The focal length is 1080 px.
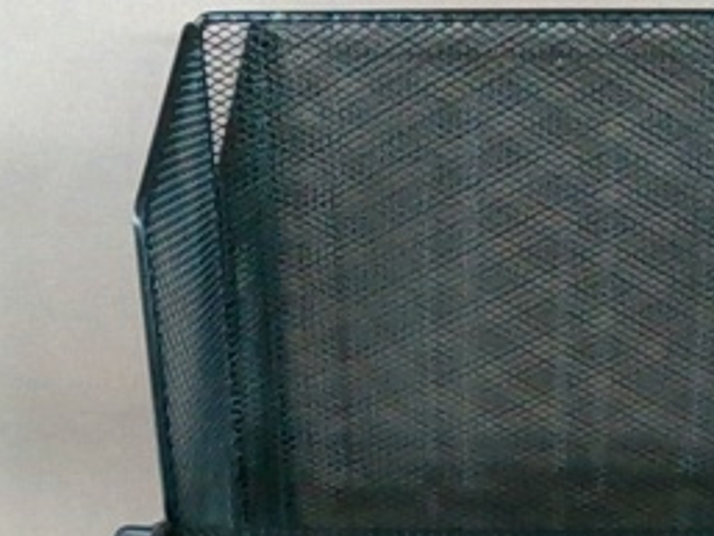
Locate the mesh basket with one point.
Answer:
[612,268]

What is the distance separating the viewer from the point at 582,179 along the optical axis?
1.281 feet

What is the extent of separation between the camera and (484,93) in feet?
1.277

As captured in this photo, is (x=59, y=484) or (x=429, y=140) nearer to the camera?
(x=429, y=140)

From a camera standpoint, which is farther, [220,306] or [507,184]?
[507,184]

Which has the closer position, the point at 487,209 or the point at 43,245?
the point at 487,209

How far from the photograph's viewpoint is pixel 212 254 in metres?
0.337

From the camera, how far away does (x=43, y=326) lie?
433mm

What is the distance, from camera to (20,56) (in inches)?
16.17

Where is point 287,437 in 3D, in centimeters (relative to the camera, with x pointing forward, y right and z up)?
(42.7, -2.7, -6.8)

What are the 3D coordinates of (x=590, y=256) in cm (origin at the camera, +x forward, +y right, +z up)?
(39.6, 8.7, 0.4)

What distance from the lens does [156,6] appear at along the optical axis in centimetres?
40.0

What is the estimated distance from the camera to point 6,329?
435 millimetres

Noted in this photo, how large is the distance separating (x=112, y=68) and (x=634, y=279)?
0.205m

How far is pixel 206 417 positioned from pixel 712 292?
192mm

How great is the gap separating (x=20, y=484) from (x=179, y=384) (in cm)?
17.5

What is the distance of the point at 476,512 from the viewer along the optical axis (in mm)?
424

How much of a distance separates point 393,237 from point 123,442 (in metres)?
0.139
